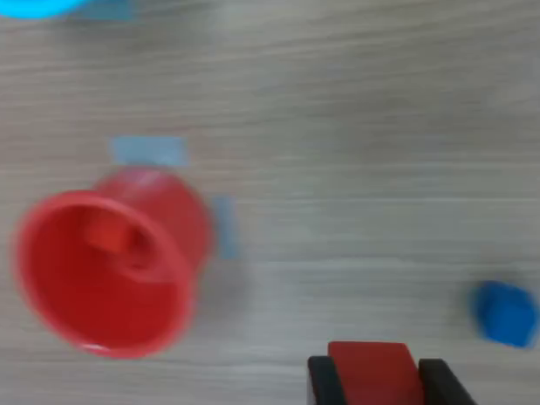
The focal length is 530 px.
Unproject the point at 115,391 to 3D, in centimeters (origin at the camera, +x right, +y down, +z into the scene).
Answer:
(-11.5, 14.1, 40.2)

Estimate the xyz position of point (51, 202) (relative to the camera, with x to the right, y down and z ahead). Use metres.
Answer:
(-0.106, 0.000, 0.260)

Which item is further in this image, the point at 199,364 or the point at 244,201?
the point at 199,364

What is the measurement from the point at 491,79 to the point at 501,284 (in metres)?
0.119

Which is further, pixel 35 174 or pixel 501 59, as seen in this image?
pixel 35 174

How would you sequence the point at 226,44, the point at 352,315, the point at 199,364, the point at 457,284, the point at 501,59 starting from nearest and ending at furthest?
the point at 501,59 → the point at 226,44 → the point at 457,284 → the point at 352,315 → the point at 199,364

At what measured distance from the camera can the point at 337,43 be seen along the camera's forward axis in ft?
0.918

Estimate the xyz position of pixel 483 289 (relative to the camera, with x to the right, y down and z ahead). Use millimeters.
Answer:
(125, 51, 315)

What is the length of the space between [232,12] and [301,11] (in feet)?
0.120

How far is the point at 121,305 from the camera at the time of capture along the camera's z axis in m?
0.327

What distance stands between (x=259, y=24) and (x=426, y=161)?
4.59 inches

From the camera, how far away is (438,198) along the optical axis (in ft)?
0.990

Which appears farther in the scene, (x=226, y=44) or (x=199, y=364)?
(x=199, y=364)

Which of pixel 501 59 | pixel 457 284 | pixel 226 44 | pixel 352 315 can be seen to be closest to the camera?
pixel 501 59

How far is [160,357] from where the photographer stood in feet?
1.251

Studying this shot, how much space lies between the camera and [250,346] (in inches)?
14.33

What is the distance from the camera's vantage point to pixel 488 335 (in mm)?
299

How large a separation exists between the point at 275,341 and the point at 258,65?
0.182m

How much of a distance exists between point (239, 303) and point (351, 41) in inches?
7.03

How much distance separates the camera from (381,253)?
1.052ft

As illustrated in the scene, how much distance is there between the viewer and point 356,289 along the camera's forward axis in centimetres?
33.3

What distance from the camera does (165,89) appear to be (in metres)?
0.305

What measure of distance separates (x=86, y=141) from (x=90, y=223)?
2.02 inches
